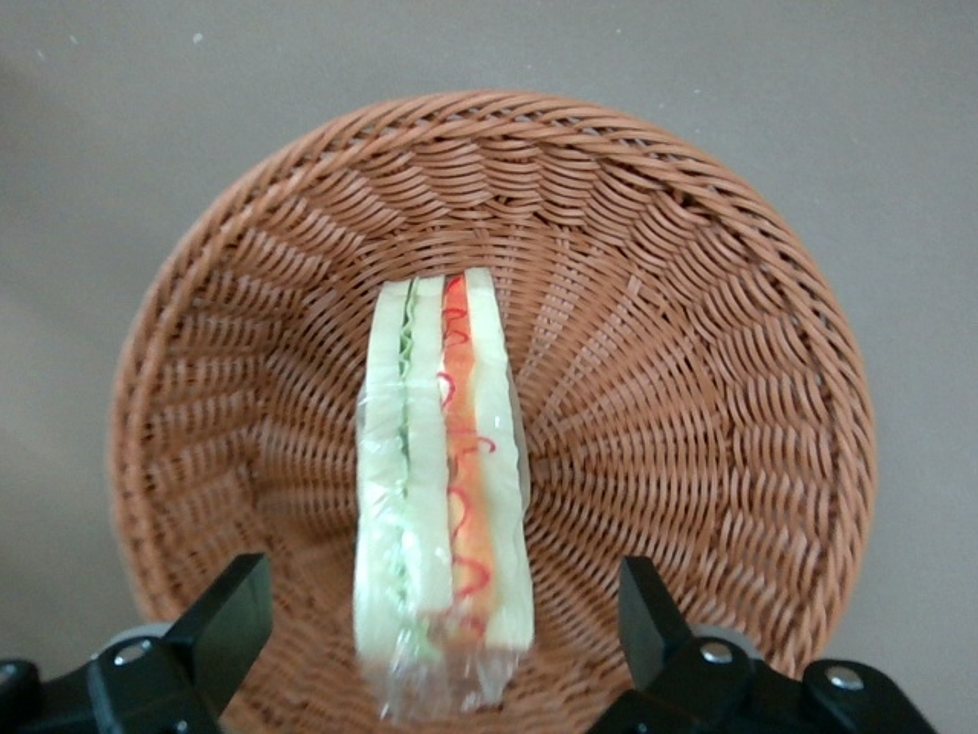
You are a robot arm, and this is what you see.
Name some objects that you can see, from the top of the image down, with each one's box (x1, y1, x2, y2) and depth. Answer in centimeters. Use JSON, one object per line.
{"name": "brown wicker basket", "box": [110, 92, 876, 732], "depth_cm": 26.1}
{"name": "wrapped sandwich", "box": [355, 269, 533, 720], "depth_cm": 15.5}

